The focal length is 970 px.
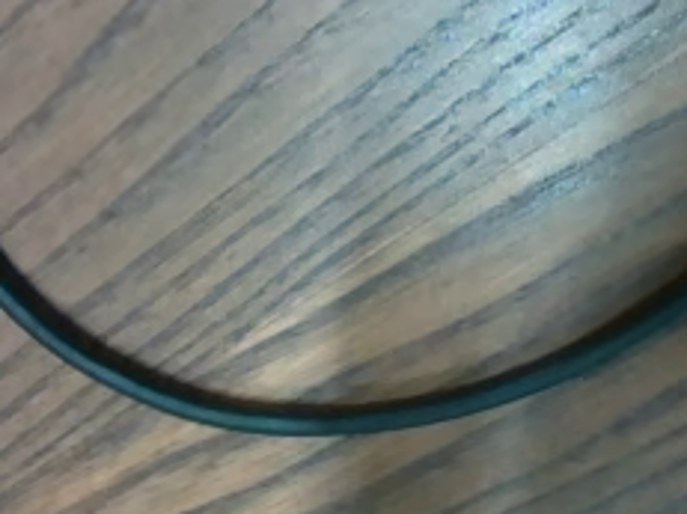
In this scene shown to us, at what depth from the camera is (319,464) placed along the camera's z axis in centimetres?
16.0

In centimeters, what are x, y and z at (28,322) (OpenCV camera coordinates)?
(-4.9, 1.1, 17.1)

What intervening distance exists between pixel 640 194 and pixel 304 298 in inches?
2.14

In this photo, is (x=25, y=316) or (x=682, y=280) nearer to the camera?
(x=682, y=280)

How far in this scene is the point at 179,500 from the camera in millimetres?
170

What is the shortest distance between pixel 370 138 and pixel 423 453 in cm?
5.0

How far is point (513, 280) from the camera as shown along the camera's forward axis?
143 millimetres

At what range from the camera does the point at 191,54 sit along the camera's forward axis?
0.155m

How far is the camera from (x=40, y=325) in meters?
0.170

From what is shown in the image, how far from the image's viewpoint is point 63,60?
0.531 feet

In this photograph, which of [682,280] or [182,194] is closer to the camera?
[682,280]

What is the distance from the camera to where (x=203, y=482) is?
0.168 m

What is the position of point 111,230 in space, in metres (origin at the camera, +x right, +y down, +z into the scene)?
(-0.035, -0.004, 0.164)

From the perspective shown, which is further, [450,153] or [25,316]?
[25,316]

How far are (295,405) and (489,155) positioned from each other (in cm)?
5.1

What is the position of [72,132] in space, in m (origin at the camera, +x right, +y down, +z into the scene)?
(-0.040, -0.019, 0.164)

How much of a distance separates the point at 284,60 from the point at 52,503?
0.285 ft

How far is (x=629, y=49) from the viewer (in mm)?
132

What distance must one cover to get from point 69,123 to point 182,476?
5.9 cm

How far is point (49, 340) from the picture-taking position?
0.170 meters
